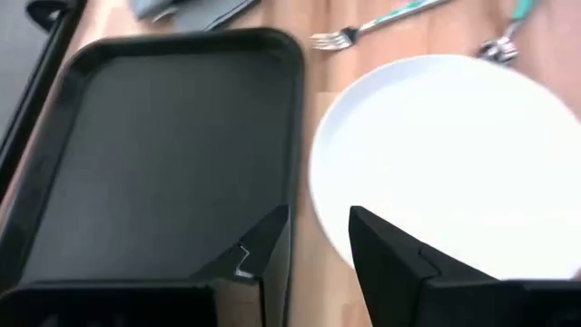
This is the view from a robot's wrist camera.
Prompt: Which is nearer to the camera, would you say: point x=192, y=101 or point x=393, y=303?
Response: point x=393, y=303

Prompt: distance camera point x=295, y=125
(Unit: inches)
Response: around 13.2 in

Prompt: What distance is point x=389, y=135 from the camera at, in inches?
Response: around 12.7 in

